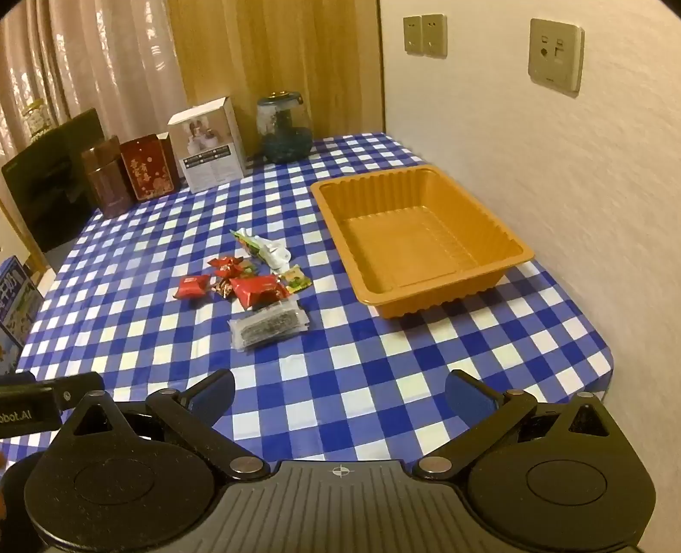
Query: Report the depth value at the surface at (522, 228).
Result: It's roughly 41.9 centimetres from the lens.
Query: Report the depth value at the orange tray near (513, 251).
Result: It's roughly 34.1 centimetres from the lens.
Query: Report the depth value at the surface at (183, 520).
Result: It's roughly 3.5 centimetres from the lens.
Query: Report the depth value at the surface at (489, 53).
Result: It's roughly 35.4 centimetres from the lens.
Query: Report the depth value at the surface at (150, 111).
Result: It's roughly 126.9 centimetres from the lens.
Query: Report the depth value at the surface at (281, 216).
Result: It's roughly 54.4 centimetres from the lens.
